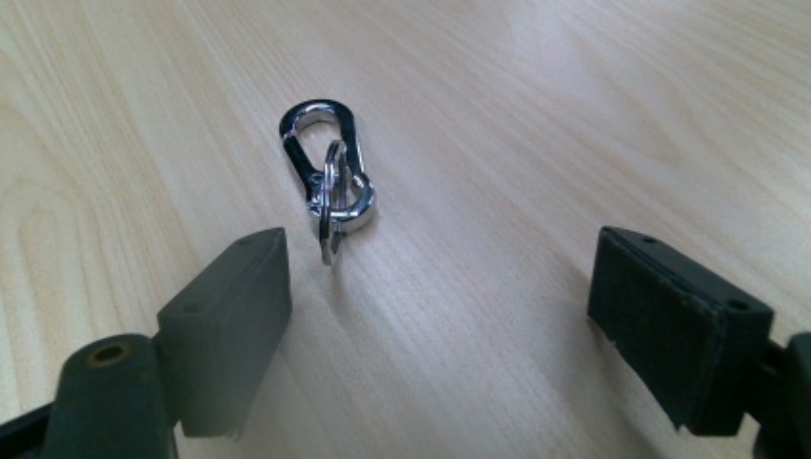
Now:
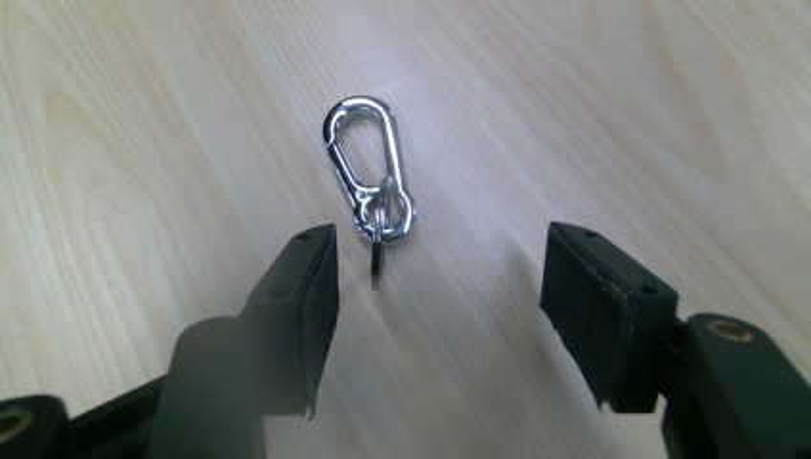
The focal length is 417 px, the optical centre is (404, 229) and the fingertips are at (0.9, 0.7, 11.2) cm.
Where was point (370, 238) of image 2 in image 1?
[318, 215]
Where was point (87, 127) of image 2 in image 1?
[27, 134]
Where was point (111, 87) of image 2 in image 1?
[65, 100]
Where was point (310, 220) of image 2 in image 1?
[259, 215]
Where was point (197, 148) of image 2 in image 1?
[145, 150]
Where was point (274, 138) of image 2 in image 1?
[229, 141]
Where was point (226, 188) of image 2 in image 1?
[170, 186]
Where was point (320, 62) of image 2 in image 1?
[282, 80]
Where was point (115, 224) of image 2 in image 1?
[31, 224]
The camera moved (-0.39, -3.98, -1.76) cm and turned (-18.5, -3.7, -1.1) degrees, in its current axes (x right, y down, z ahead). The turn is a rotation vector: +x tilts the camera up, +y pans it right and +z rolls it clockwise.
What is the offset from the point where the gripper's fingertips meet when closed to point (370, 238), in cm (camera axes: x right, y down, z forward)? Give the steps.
In image 1: (318, 215)
Lens distortion: small
With the camera's turn undone = (318, 215) rotated by (18.5, 3.7, 1.1) degrees = (343, 73)
Parallax in y = 73 - 238 = -165 px
Pixels from centre = 73 - 229 = -156 px
Depth = (focal length · move down - pixels from centre · move ahead) / parallax = (417 · (-3.98) - (-156) · (-1.76)) / (-165) = (-1659.66 - 274.56) / (-165) = -1934.22 / (-165) = 11.7 cm
Right of the camera = (x - centre x) · depth / focal length = (370 - 404) · 11.7 / 417 = -1.0 cm
Down from the camera = (y - centre y) · depth / focal length = (238 - 229) · 11.7 / 417 = 0.3 cm
Offset = (right, down, depth) - fingertips = (-1.0, 0.3, 11.7) - (0.9, 0.7, 11.2) = (-1.9, -0.4, 0.5) cm
Would the fingertips close on that exact spot? maybe
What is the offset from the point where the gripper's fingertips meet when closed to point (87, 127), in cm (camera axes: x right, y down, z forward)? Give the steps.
In image 1: (27, 134)
Lens distortion: small
With the camera's turn undone = (27, 134) rotated by (18.5, 3.7, 1.1) degrees = (30, -22)
Parallax in y = -22 - 127 = -149 px
Pixels from centre = -22 - 229 = -251 px
Depth = (focal length · move down - pixels from centre · move ahead) / parallax = (417 · (-3.98) - (-251) · (-1.76)) / (-149) = (-1659.66 - 441.76) / (-149) = -2101.42 / (-149) = 14.1 cm
Right of the camera ≈ -10.9 cm
Down from the camera ≈ -3.5 cm
Offset = (right, down, depth) - fingertips = (-10.9, -3.5, 14.1) - (0.9, 0.7, 11.2) = (-11.8, -4.2, 2.9) cm
Would the fingertips close on that exact spot? no
